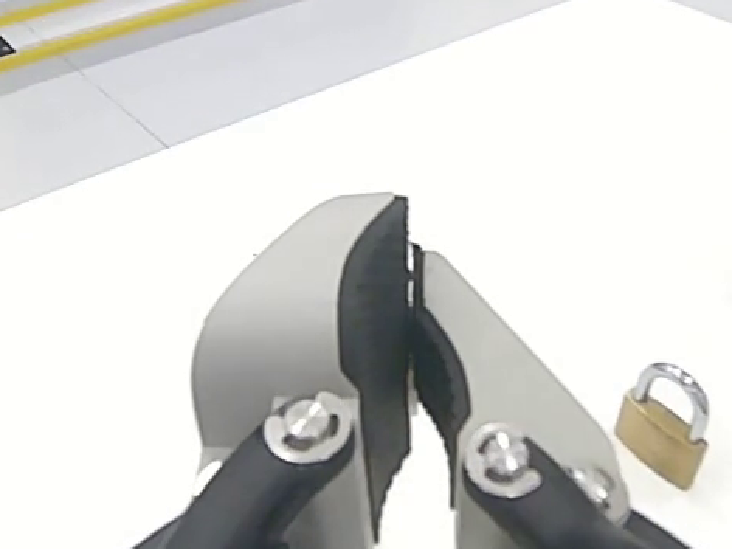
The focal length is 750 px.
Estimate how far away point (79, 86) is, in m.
1.878
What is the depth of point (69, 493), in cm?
35.3
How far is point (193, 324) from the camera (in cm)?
43.9
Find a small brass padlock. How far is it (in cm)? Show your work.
Position in the image: (650, 430)
Edges: (628, 392), (706, 446)
Size in the image = sqrt((706 - 628)^2 + (446 - 392)^2) = 95 px
Actual size ≈ 4.3 cm
Depth = focal length * actual size / size in the image = 750 * 4.3 / 95 = 33.9 cm
